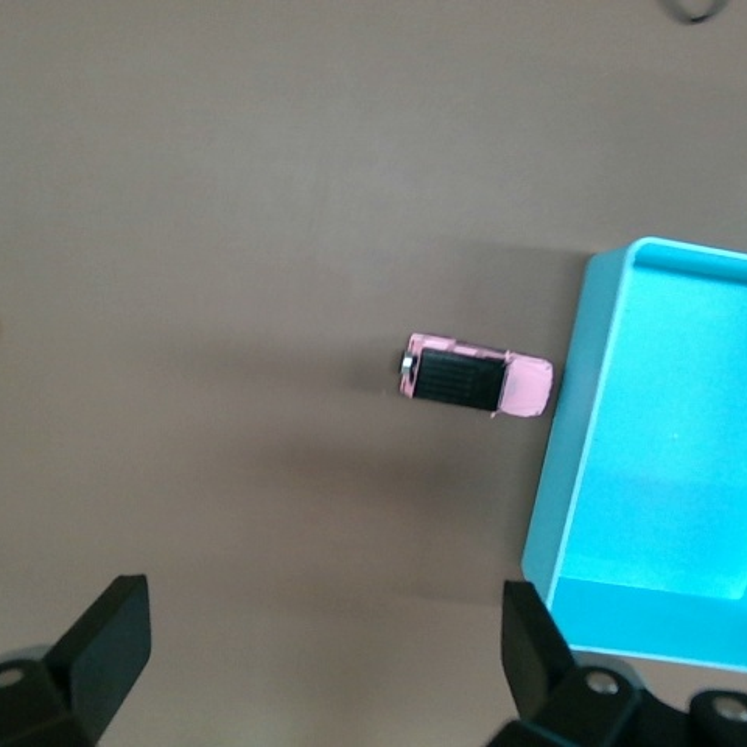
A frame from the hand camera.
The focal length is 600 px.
Along the gripper's pointing direction, how far is the fingertip plane from the turquoise bin seen at column 568, row 453? Round it. 28 centimeters
Along the gripper's pointing direction, how far is the fingertip plane from the pink jeep toy seen at column 472, row 380? Round it. 33 centimeters
Work out how far left or right the turquoise bin seen at column 568, row 453 is from the claw. Round it. right by 16 centimeters
Sideways and up-down adjustment to point the claw at the pink jeep toy seen at column 472, row 380? Round it. right by 10 centimeters, then up by 2 centimeters
